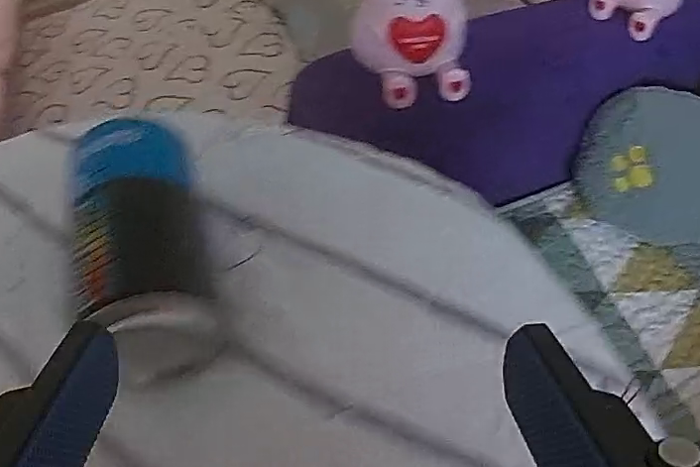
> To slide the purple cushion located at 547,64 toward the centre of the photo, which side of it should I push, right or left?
Right.
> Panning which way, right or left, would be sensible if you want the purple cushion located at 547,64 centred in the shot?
Right.
